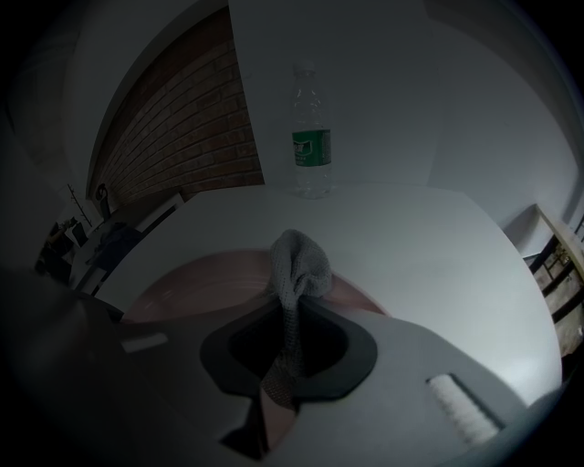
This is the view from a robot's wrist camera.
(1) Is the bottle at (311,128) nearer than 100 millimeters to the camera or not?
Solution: no
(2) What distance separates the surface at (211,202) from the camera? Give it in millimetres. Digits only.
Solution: 329
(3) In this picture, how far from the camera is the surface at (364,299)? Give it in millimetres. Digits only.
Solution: 88
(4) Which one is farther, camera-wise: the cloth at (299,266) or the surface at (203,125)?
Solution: surface at (203,125)
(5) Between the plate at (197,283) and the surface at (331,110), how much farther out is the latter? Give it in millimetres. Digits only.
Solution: 93
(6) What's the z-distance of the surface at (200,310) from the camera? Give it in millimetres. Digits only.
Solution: 108
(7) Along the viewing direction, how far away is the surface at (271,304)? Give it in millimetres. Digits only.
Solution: 84
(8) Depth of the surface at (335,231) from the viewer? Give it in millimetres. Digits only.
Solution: 182
